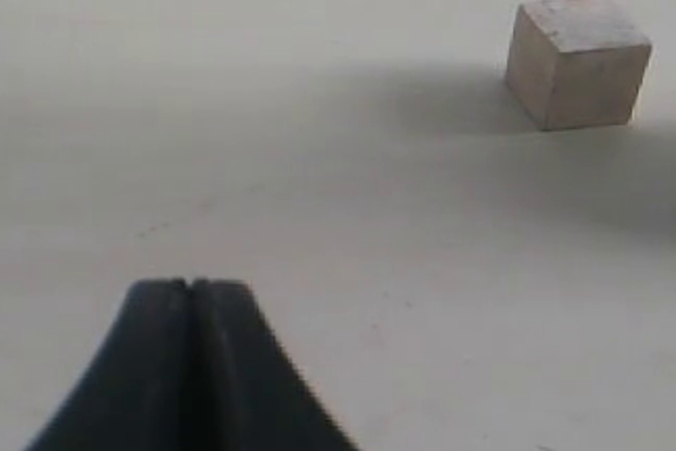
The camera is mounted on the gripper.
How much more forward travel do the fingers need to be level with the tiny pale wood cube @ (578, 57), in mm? I'd say 286 mm.
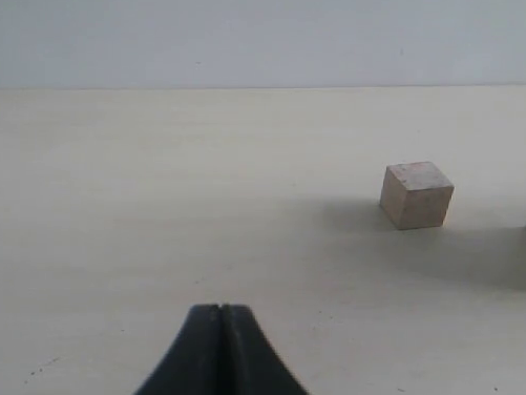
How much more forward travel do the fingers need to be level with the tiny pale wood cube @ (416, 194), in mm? I'd say 285 mm.
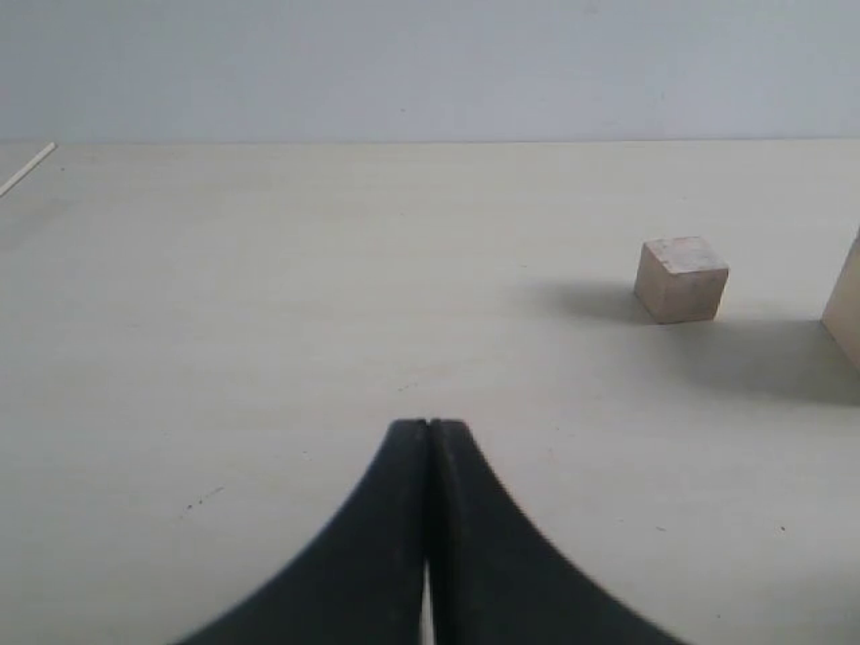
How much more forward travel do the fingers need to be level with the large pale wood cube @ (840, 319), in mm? I'd say 279 mm.
